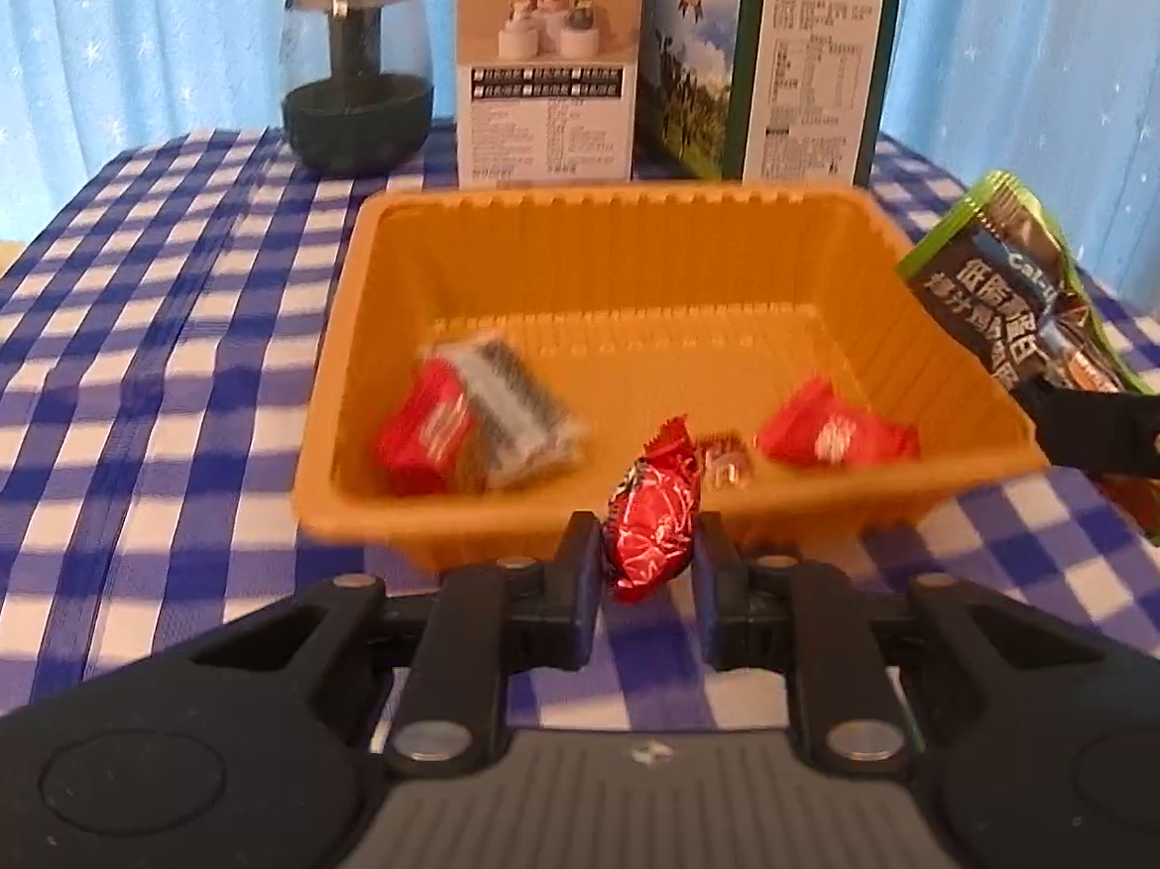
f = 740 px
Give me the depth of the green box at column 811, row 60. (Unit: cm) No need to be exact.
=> 47 cm.
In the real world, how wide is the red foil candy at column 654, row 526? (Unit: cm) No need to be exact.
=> 2 cm.
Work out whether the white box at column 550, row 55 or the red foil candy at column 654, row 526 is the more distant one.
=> The white box.
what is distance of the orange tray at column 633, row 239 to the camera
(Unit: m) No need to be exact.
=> 0.38 m.
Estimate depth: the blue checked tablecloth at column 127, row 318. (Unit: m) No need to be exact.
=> 0.36 m.
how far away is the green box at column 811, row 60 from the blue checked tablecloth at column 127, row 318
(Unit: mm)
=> 470 mm.
